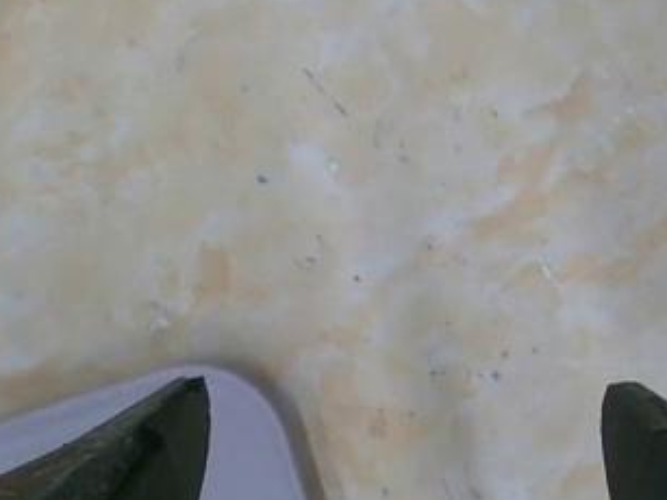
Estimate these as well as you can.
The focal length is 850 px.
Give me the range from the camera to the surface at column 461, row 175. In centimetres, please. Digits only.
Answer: 29.8
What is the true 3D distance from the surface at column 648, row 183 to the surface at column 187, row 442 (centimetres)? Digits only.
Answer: 20.1
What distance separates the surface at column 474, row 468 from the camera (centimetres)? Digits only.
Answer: 27.9
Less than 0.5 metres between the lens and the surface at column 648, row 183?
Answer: yep
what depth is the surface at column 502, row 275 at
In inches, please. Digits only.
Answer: 11.4
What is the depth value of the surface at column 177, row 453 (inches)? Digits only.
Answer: 5.4
